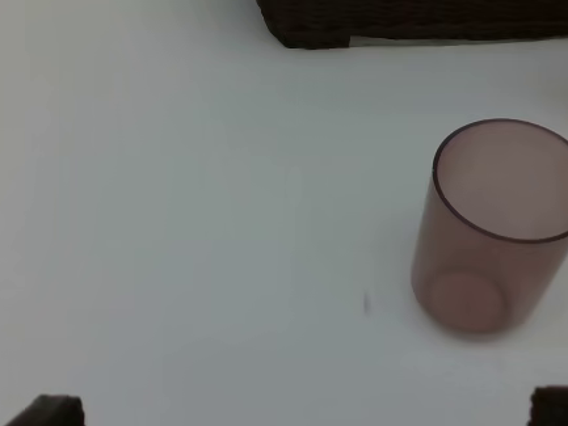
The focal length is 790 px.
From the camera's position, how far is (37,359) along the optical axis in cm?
39.4

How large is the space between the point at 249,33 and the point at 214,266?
18.7cm

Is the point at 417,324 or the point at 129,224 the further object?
the point at 129,224

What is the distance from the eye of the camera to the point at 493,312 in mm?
372

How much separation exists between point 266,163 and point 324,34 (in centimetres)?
10.4

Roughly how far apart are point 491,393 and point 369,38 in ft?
0.847

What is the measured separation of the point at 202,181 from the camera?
463 mm

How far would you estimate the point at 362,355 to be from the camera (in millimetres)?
397

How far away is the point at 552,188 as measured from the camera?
0.359m

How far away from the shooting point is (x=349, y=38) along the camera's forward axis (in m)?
0.526

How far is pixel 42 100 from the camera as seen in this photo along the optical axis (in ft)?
1.639

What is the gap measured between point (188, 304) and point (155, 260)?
3.4 cm

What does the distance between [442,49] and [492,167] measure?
18.6cm

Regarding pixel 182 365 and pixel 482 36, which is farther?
pixel 482 36

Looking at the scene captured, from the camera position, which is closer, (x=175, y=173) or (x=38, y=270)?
(x=38, y=270)

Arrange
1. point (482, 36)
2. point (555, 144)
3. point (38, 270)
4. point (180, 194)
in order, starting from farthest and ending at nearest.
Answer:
point (482, 36)
point (180, 194)
point (38, 270)
point (555, 144)

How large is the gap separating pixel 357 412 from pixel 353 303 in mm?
60

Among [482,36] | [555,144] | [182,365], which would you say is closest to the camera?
[555,144]

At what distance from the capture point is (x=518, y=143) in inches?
14.24

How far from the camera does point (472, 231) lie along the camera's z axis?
0.325 m

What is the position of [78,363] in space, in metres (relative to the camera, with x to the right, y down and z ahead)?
(-0.102, 0.074, 0.393)

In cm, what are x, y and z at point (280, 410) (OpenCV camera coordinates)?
(-0.2, 9.5, 37.9)

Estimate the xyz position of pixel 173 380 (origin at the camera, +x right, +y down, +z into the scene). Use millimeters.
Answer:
(-54, 82, 388)
